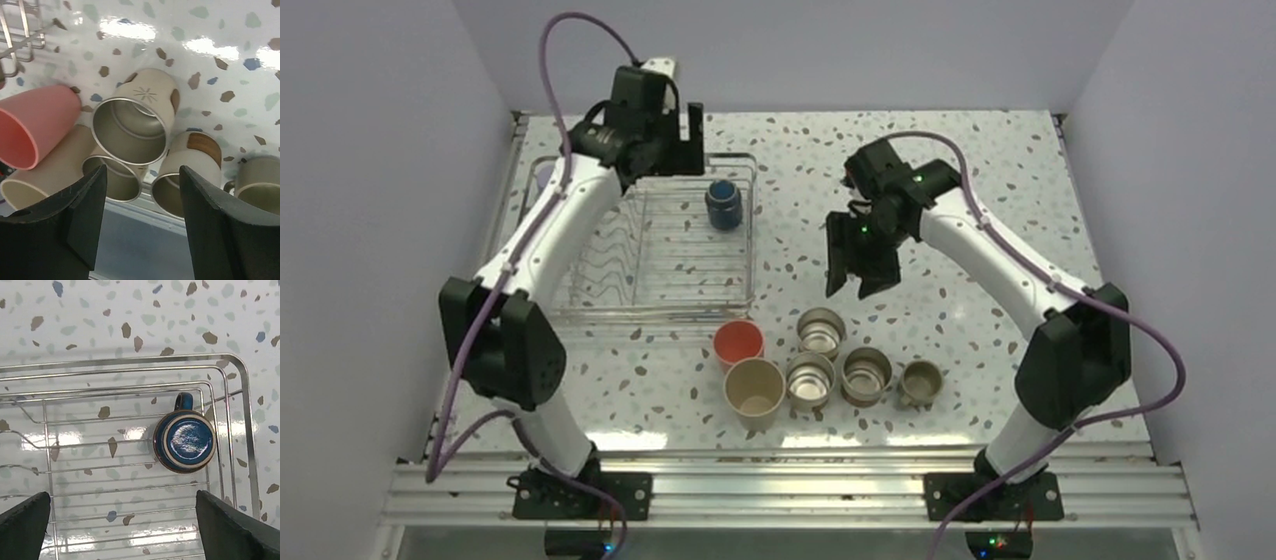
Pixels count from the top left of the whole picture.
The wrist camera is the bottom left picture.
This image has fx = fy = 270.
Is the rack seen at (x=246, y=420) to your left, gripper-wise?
no
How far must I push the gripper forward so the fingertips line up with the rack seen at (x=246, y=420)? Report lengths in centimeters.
around 11.4 centimeters
